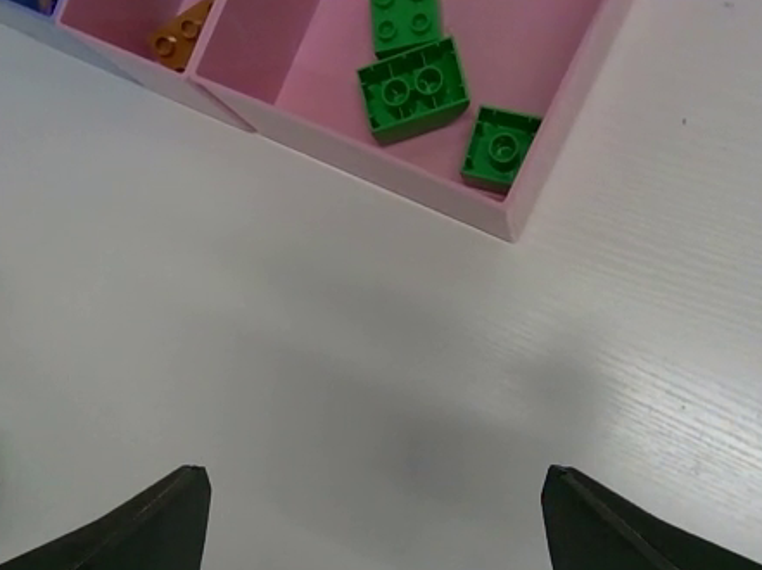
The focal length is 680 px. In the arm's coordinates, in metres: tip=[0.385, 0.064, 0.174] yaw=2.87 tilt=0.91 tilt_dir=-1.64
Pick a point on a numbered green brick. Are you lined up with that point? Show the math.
Numbered green brick: at (403, 4)
Where the gripper would land if lowered straight down: (473, 439)
Offset right in the picture ≈ -0.028 m
Offset up in the picture ≈ 0.204 m
Picture right, in the arm's axes = (cos(yaw), sin(yaw)) = (cos(2.87), sin(2.87)) = (-0.963, 0.268)
Picture up, in the arm's axes = (-sin(yaw), cos(yaw)) = (-0.268, -0.963)
Move = offset right * picture right + offset up * picture up = -0.028 * (-0.963, 0.268) + 0.204 * (-0.268, -0.963) = (-0.028, -0.204) m
New position = tip + move = (0.385, 0.064) + (-0.028, -0.204) = (0.357, -0.140) m
Length of the move = sqrt((-0.028)^2 + (-0.204)^2) = 0.206 m
Lined up (within 0.02 m)? 0.206 >= 0.02, so no
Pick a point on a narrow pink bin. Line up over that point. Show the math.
Narrow pink bin: at (534, 25)
Where the gripper would land if lowered straight down: (473, 439)
Offset right in the picture ≈ 0.032 m
Offset up in the picture ≈ 0.195 m
Picture right, in the arm's axes = (cos(yaw), sin(yaw)) = (cos(2.87), sin(2.87)) = (-0.963, 0.268)
Picture up, in the arm's axes = (-sin(yaw), cos(yaw)) = (-0.268, -0.963)
Move = offset right * picture right + offset up * picture up = 0.032 * (-0.963, 0.268) + 0.195 * (-0.268, -0.963) = (-0.083, -0.179) m
New position = tip + move = (0.385, 0.064) + (-0.083, -0.179) = (0.302, -0.115) m
Length of the move = sqrt((-0.083)^2 + (-0.179)^2) = 0.197 m
Lined up already (within 0.02 m)? 0.197 >= 0.02, so no
